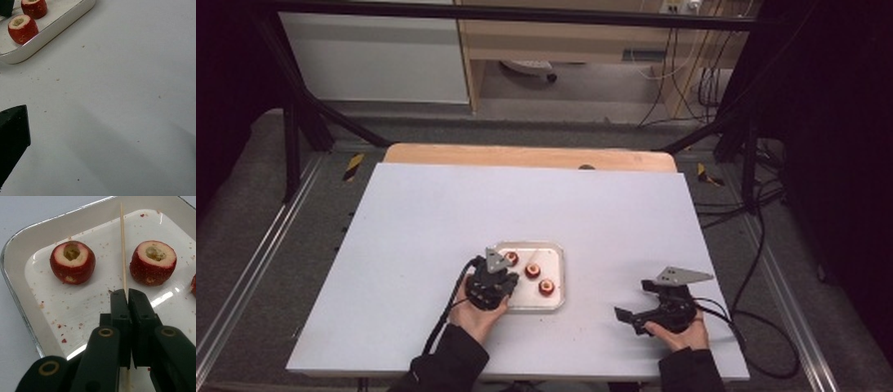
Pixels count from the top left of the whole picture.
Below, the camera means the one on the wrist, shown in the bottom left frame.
Along the camera's viewing axis, the thin wooden skewer at (123, 245) is 5.3 inches out.
The thin wooden skewer at (123, 245) and pixel (6, 282) are 3.3 inches apart.
Measured from the camera, pixel (185, 309) is 4.5 inches away.
The segment joining pixel (3, 296) and pixel (155, 372) has a length of 4.1 inches.
